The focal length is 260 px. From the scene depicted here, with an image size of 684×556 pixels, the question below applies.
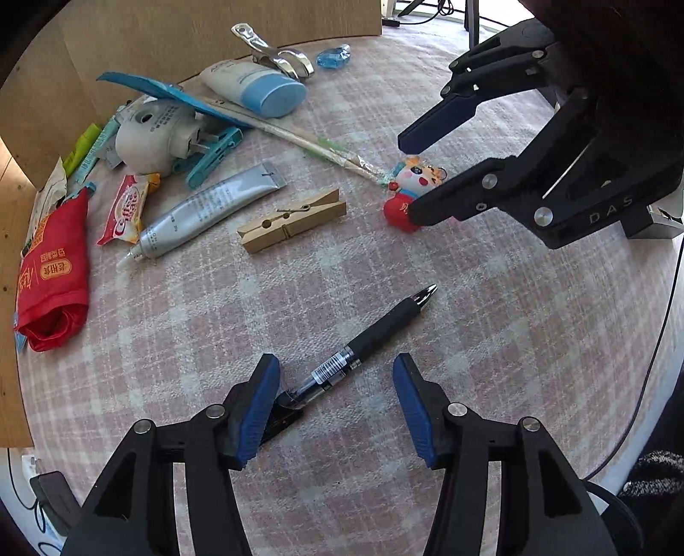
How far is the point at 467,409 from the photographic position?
0.07m

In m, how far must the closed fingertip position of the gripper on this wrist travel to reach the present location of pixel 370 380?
0.02

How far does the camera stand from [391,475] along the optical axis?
0.349 ft

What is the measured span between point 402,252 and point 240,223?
0.09m

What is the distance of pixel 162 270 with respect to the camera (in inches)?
5.28

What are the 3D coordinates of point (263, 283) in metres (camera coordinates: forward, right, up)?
(0.132, -0.038, 0.003)

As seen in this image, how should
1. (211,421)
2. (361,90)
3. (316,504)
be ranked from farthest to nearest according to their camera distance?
(361,90), (316,504), (211,421)

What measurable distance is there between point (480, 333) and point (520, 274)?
0.05 m

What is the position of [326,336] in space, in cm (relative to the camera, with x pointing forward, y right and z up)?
(12.5, -0.5, -2.3)

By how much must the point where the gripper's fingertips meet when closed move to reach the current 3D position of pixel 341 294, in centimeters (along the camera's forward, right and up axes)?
(0.0, 0.2, 3.2)

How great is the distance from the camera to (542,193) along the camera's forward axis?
2.64 inches

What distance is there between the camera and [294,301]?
0.13 m

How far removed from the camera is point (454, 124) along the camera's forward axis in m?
0.12

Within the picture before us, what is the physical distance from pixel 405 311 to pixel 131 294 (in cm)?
16.5

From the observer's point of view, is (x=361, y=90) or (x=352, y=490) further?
(x=361, y=90)

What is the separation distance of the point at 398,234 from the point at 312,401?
9.7 cm

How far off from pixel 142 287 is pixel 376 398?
152 mm

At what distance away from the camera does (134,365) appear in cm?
11.9

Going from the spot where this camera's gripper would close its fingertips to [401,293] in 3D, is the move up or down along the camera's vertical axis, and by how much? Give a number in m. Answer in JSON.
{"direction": "up", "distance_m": 0.033}

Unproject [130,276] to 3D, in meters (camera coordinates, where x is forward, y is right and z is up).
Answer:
(0.133, -0.137, 0.009)

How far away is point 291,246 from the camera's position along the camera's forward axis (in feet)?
0.45

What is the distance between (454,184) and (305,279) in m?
0.08

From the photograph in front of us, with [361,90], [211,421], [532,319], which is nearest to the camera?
[211,421]

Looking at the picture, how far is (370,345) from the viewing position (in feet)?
0.38

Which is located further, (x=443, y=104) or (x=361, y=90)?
(x=361, y=90)

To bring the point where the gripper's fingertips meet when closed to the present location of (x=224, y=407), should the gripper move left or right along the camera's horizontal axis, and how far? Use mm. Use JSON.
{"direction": "left", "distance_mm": 38}

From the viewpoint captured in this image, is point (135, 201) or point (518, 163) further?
point (135, 201)
